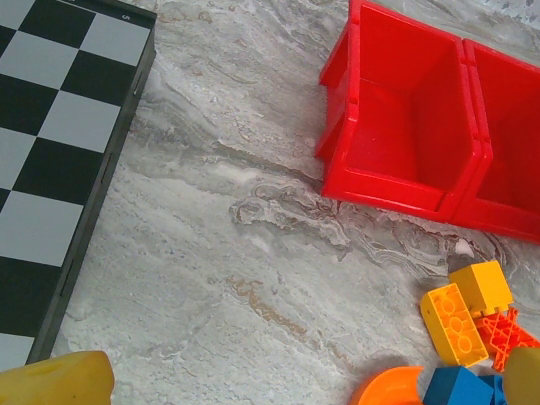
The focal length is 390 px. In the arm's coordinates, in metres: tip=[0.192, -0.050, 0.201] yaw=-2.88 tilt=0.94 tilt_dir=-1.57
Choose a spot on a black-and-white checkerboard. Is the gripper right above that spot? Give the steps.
Black-and-white checkerboard: pixel (66, 53)
Where the gripper would land: (209, 397)
Offset right in the image ≈ -0.129 m
Offset up in the image ≈ 0.221 m
Image right, in the arm's axes = (cos(yaw), sin(yaw)) = (cos(-2.88), sin(-2.88)) = (-0.966, -0.259)
Image up, in the arm's axes = (-sin(yaw), cos(yaw)) = (0.259, -0.966)
Move = offset right · image right + offset up · image up = -0.129 · (-0.966, -0.259) + 0.221 · (0.259, -0.966) = (0.182, -0.180) m
Goal = tip + move = (0.192, -0.050) + (0.182, -0.180) = (0.374, -0.230) m
Distance to move = √(0.182² + (-0.180)²) = 0.256 m
Lined up (within 0.02 m)? 0.256 ≥ 0.02, so no
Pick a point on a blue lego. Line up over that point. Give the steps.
Blue lego: pixel (457, 399)
Where the gripper would land: (209, 397)
Offset right in the image ≈ 0.172 m
Offset up in the image ≈ 0.000 m
Image right, in the arm's axes = (cos(yaw), sin(yaw)) = (cos(-2.88), sin(-2.88)) = (-0.966, -0.259)
Image up, in the arm's axes = (-sin(yaw), cos(yaw)) = (0.259, -0.966)
Move = offset right · image right + offset up · image up = 0.172 · (-0.966, -0.259) + 0.000 · (0.259, -0.966) = (-0.166, -0.045) m
Goal = tip + move = (0.192, -0.050) + (-0.166, -0.045) = (0.026, -0.095) m
Distance to move = √((-0.166)² + (-0.045)²) = 0.172 m
Already lined up (within 0.02 m)? 0.172 ≥ 0.02, so no
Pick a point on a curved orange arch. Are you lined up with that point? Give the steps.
Curved orange arch: pixel (388, 396)
Where the gripper would land: (209, 397)
Offset right in the image ≈ 0.126 m
Offset up in the image ≈ 0.002 m
Image right, in the arm's axes = (cos(yaw), sin(yaw)) = (cos(-2.88), sin(-2.88)) = (-0.966, -0.259)
Image up, in the arm's axes = (-sin(yaw), cos(yaw)) = (0.259, -0.966)
Move = offset right · image right + offset up · image up = 0.126 · (-0.966, -0.259) + 0.002 · (0.259, -0.966) = (-0.121, -0.035) m
Goal = tip + move = (0.192, -0.050) + (-0.121, -0.035) = (0.071, -0.085) m
Distance to move = √((-0.121)² + (-0.035)²) = 0.126 m
Lined up (within 0.02 m)? 0.126 ≥ 0.02, so no
